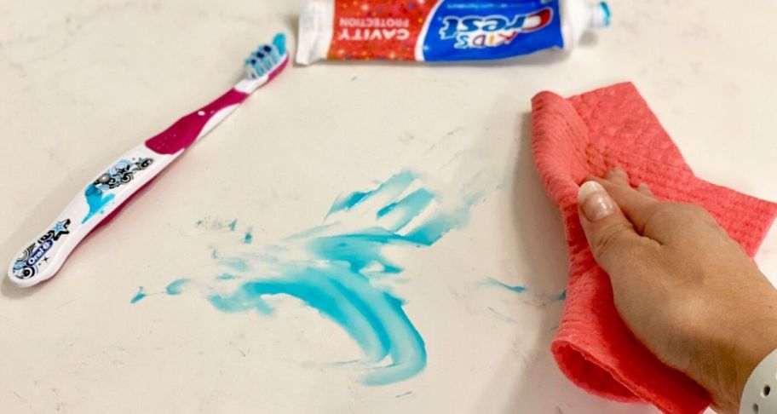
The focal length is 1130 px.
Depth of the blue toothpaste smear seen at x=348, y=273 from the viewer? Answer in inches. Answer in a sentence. As far as I can tell, the blue toothpaste smear seen at x=348, y=273 is 18.4 inches from the camera.
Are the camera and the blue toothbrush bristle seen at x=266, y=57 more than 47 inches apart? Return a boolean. False
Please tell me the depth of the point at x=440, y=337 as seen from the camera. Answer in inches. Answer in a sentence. From the lens, the point at x=440, y=337 is about 17.8 inches away.
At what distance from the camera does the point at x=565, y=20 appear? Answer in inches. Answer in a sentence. The point at x=565, y=20 is at a depth of 20.9 inches.
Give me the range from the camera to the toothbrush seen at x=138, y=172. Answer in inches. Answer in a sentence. The toothbrush seen at x=138, y=172 is at a depth of 18.8 inches.
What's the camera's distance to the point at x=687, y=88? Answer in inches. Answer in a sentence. The camera sees the point at x=687, y=88 at a depth of 21.1 inches.
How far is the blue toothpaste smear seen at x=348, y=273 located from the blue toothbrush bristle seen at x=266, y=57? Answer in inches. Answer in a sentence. The direct distance between the blue toothpaste smear seen at x=348, y=273 and the blue toothbrush bristle seen at x=266, y=57 works out to 4.7 inches.
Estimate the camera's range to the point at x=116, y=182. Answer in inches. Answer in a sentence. The point at x=116, y=182 is at a depth of 18.6 inches.
